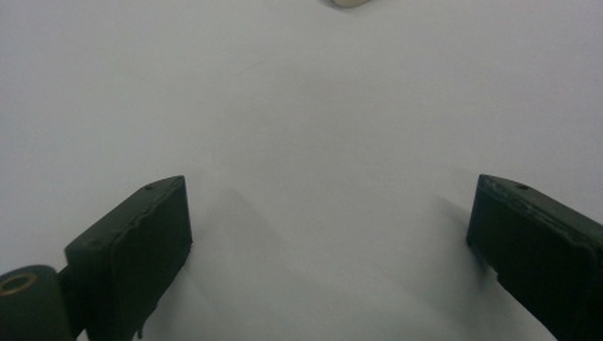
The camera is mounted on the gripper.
- Camera distance of the point at 524,209? Round it. Say it as you would aloud.
- Seven centimetres.
- Give the depth of the point at 49,196 relative to the camera. Round it. Say it as you would aloud.
- Eleven centimetres.
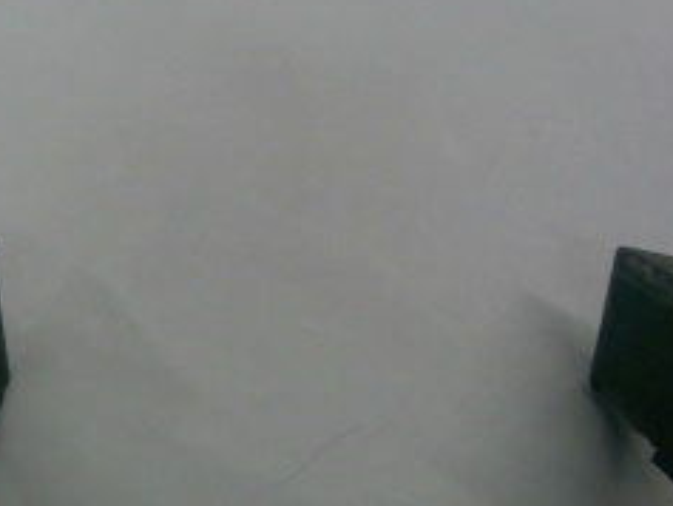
- Camera distance of the point at 126,86? Round it. Say it as you would aloud.
- Twelve centimetres.
- Give the depth of the point at 603,473 relative to the camera. Round it. Say it as you would aloud.
- Nine centimetres.
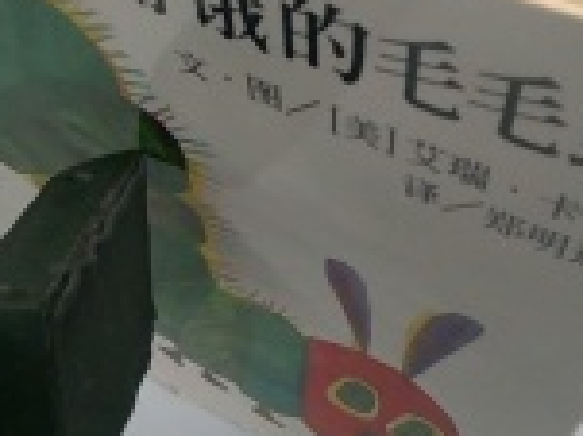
- Camera distance of the point at 480,156? Round it. Say it as you would aloud.
- Six centimetres.
- Give the depth of the point at 175,229 relative to the camera. Round it. Say it as you would aloud.
- Ten centimetres.
